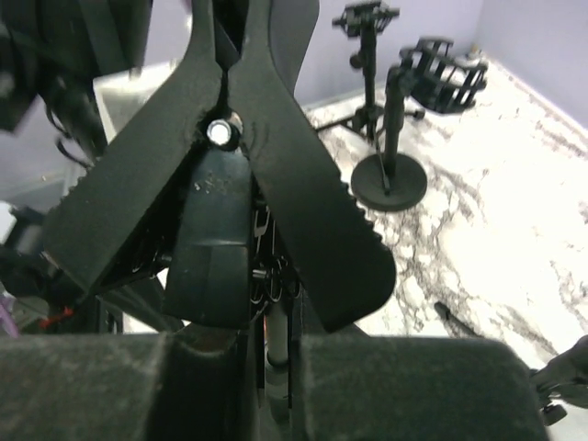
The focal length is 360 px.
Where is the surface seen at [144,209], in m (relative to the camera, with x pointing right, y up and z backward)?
(-0.030, 0.003, -0.072)

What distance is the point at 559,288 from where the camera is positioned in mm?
414

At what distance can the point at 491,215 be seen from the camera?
0.482m

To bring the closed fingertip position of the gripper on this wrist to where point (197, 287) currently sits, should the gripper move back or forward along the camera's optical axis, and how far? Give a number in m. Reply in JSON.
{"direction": "back", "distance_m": 0.077}

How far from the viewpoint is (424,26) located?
0.669 meters

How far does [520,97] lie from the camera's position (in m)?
0.602

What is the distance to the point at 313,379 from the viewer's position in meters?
0.031

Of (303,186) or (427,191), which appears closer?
(303,186)

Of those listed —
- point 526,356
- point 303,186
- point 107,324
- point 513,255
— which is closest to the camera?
point 303,186

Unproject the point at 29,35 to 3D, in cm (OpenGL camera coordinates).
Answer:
(-14.4, 10.1, -19.2)

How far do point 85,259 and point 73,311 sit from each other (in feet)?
1.662

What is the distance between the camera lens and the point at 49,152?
656 millimetres

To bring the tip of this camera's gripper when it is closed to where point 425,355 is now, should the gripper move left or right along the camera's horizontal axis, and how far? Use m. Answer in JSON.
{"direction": "right", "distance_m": 0.018}

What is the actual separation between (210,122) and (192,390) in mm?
54

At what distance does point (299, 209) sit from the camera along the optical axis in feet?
0.217

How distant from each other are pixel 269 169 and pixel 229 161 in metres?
0.011

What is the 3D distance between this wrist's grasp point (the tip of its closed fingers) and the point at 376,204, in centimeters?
38.1

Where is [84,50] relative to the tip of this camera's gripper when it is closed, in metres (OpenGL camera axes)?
(-0.108, 0.112, -0.042)

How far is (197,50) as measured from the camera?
7.6 cm

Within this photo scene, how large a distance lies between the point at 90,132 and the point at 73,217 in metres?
0.175

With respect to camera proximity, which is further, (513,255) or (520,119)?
(520,119)

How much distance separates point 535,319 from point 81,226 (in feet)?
1.515

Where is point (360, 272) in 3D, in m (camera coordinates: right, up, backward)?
(0.011, -0.009, -0.063)

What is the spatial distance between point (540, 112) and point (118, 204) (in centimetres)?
68.4

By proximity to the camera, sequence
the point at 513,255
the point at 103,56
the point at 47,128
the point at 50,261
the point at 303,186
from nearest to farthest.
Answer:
the point at 303,186 < the point at 103,56 < the point at 50,261 < the point at 513,255 < the point at 47,128

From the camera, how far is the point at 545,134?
547 mm

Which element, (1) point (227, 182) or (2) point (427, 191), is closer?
(1) point (227, 182)
